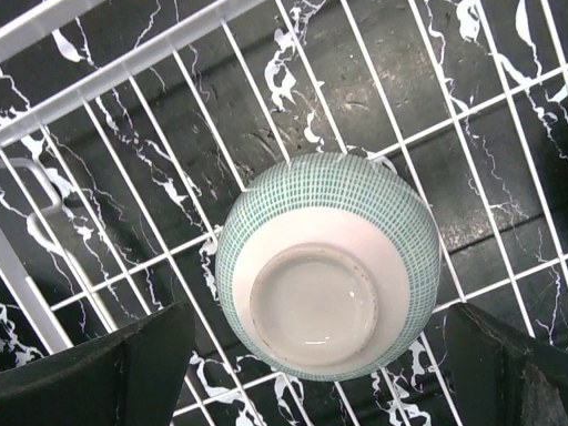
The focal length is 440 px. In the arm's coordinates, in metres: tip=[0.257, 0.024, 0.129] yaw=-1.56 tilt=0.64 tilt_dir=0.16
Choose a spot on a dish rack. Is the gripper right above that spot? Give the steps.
Dish rack: at (58, 10)
Where the gripper would land: (326, 294)
Offset right in the picture: about -0.087 m
Offset up in the picture: about 0.097 m
Picture right, in the arm's axes = (cos(yaw), sin(yaw)) = (cos(-1.56), sin(-1.56)) = (0.011, -1.000)
Picture up, in the arm's axes = (-sin(yaw), cos(yaw)) = (1.000, 0.011)
Move = offset right * picture right + offset up * picture up = -0.087 * (0.011, -1.000) + 0.097 * (1.000, 0.011) = (0.096, 0.088) m
Goal = tip + move = (0.257, 0.024) + (0.096, 0.088) = (0.353, 0.112) m
Distance to move = sqrt(0.096^2 + 0.088^2) = 0.130 m
Lined up (within 0.02 m)? 0.130 >= 0.02, so no
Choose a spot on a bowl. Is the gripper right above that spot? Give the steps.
Bowl: at (328, 265)
Where the gripper would land: (326, 294)
Offset right in the picture: about 0.001 m
Offset up in the picture: about 0.011 m
Picture right, in the arm's axes = (cos(yaw), sin(yaw)) = (cos(-1.56), sin(-1.56)) = (0.011, -1.000)
Picture up, in the arm's axes = (-sin(yaw), cos(yaw)) = (1.000, 0.011)
Move = offset right * picture right + offset up * picture up = 0.001 * (0.011, -1.000) + 0.011 * (1.000, 0.011) = (0.011, -0.001) m
Goal = tip + move = (0.257, 0.024) + (0.011, -0.001) = (0.268, 0.023) m
Distance to move = sqrt(0.011^2 + (-0.001)^2) = 0.011 m
Lined up (within 0.02 m)? 0.011 < 0.02, so yes
